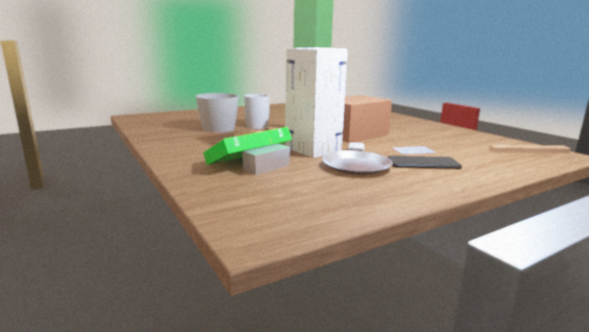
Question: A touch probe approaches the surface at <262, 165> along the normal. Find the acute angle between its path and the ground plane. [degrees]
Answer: 0

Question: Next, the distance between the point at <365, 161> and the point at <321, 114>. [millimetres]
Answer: 141

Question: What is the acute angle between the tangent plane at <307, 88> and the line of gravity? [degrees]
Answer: 0

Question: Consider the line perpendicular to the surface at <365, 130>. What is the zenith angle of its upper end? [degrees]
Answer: 90

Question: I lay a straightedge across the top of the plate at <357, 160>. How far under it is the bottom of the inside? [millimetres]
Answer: 11

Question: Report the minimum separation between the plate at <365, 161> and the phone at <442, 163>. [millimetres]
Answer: 9

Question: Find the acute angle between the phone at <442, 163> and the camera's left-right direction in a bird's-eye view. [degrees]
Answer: 1

